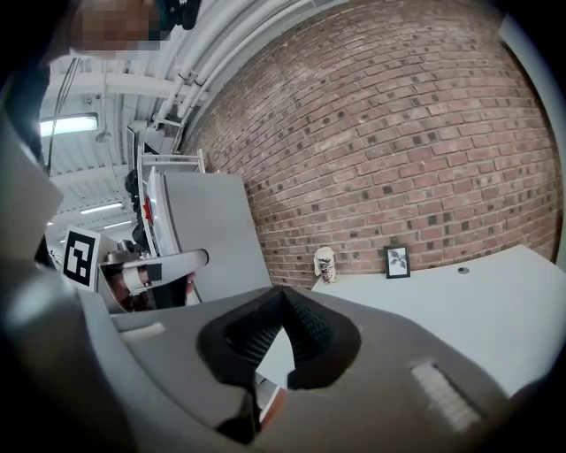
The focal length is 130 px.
Of the surface at (x=294, y=270) and the surface at (x=321, y=153), the lower depth value goes to the surface at (x=321, y=153).
The nearer to the camera, of the surface at (x=293, y=206) and the surface at (x=321, y=175), is the surface at (x=321, y=175).
Of the surface at (x=261, y=131) and the surface at (x=349, y=220), the shallower in depth is the surface at (x=349, y=220).
Along the camera's viewing axis, the surface at (x=234, y=267) is seventy centimetres out.
Going straight from the surface at (x=234, y=267) to the surface at (x=321, y=175) covers sixty-seven centimetres.
